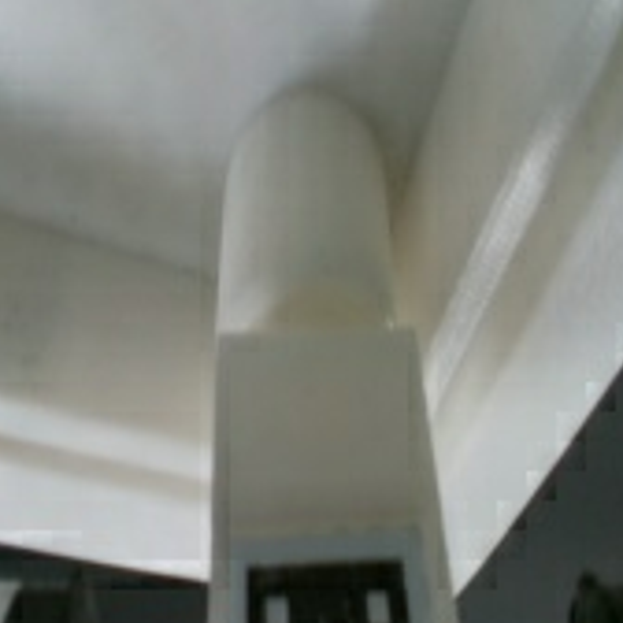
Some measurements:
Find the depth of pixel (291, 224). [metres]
0.099 metres
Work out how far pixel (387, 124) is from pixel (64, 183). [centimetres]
6.6 centimetres
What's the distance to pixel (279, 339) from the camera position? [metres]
0.088 metres
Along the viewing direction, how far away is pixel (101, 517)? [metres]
0.130 metres
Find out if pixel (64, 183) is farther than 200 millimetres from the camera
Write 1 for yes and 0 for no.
0
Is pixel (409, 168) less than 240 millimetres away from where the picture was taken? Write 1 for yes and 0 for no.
1
